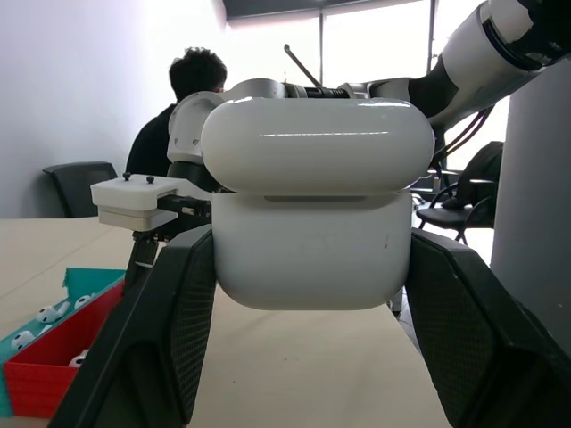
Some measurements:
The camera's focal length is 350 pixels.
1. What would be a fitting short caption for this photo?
Robot gripper's view across a table
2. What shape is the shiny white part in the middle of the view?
A rounded oblong, like a capsule
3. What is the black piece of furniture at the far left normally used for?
Sitting on
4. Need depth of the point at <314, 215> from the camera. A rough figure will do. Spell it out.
Eight centimetres.
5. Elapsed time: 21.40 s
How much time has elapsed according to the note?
The elapsed time is 21.40 s.
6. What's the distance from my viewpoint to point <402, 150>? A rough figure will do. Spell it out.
Seven centimetres.
